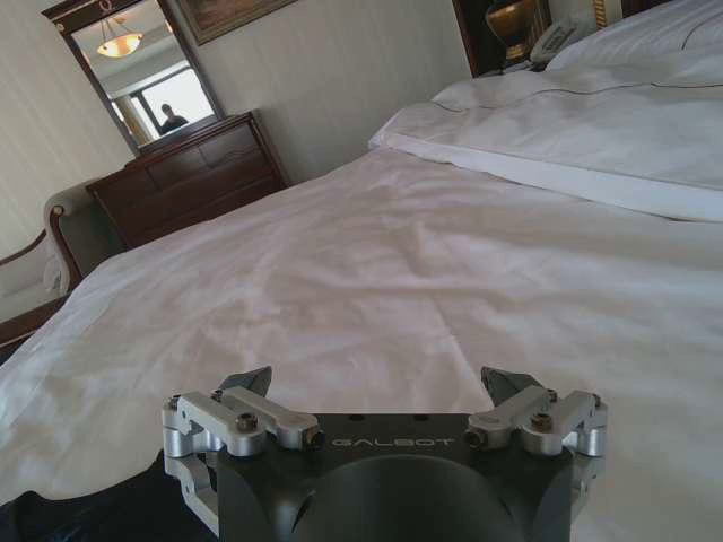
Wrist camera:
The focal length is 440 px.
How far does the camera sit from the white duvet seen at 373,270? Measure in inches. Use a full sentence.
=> The distance between the lens and the white duvet seen at 373,270 is 25.3 inches.
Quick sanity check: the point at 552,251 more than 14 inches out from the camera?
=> Yep
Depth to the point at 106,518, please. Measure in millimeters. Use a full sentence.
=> The camera is separated from the point at 106,518 by 407 millimeters.
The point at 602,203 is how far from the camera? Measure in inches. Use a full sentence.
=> From where the picture was taken, the point at 602,203 is about 22.1 inches away.
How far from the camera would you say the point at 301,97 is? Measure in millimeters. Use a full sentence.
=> The camera sees the point at 301,97 at a depth of 3191 millimeters.
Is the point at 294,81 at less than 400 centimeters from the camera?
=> Yep
